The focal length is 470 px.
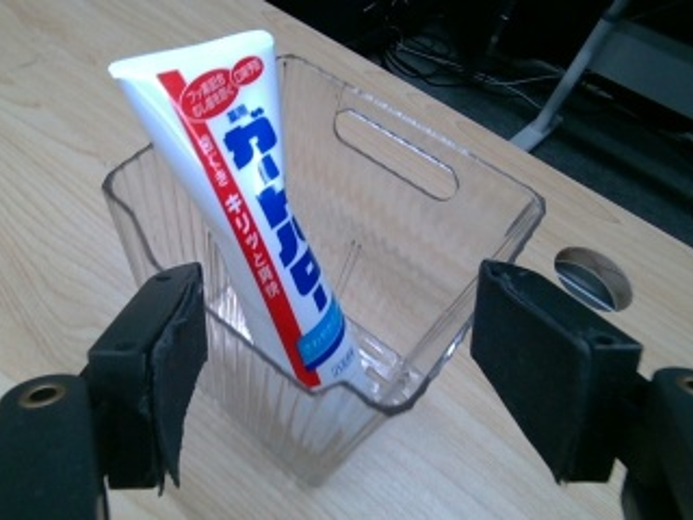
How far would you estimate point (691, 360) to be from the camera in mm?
284

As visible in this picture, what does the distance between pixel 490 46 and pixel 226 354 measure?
1821 millimetres

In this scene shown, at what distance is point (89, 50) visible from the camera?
338mm

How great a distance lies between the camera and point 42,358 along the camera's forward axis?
19.9 centimetres

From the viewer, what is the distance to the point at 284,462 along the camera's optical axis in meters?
0.194

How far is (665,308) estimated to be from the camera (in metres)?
0.305

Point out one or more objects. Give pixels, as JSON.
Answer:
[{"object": "toothpaste tube", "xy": [256, 204]}]

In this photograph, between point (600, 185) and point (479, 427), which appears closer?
point (479, 427)

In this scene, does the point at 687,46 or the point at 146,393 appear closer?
the point at 146,393

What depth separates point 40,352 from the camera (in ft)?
0.656

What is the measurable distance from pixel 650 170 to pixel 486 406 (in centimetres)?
163.6

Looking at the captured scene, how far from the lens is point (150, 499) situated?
0.178 metres

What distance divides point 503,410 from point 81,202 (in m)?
0.250

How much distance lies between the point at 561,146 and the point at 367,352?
152.5 cm

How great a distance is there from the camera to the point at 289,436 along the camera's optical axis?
0.546 ft

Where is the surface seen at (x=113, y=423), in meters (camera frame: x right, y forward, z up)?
(-0.033, 0.064, -0.023)

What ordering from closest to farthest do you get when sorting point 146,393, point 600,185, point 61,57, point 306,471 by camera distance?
1. point 146,393
2. point 306,471
3. point 61,57
4. point 600,185

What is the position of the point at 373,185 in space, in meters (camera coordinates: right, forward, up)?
(0.011, 0.193, 0.030)
